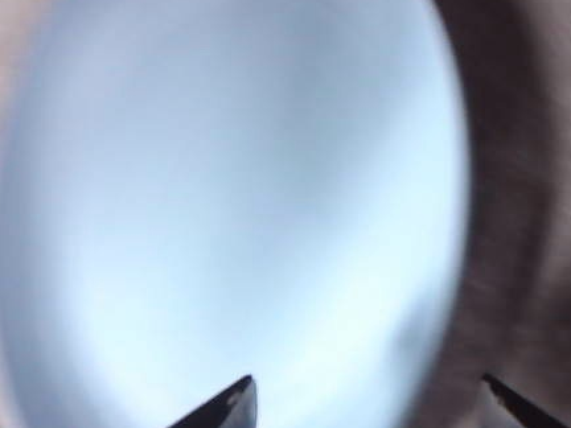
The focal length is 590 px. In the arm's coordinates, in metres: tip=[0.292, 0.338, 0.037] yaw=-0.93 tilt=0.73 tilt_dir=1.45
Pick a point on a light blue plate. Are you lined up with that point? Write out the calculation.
Light blue plate: pixel (225, 226)
Spot straight below the gripper: (416, 385)
Gap right in the picture ≈ -0.071 m
Gap up in the picture ≈ 0.047 m
Picture right, in the arm's axes = (cos(yaw), sin(yaw)) = (cos(-0.93), sin(-0.93)) = (0.598, -0.802)
Picture up, in the arm's axes = (-sin(yaw), cos(yaw)) = (0.802, 0.598)
Move = gap right × picture right + gap up × picture up = -0.071 × (0.598, -0.802) + 0.047 × (0.802, 0.598) = (-0.005, 0.085) m
Target = tip + move = (0.292, 0.338) + (-0.005, 0.085) = (0.287, 0.423) m
Distance to move = √((-0.005)² + 0.085²) = 0.085 m
Lined up (within 0.02 m)? 0.085 ≥ 0.02, so no
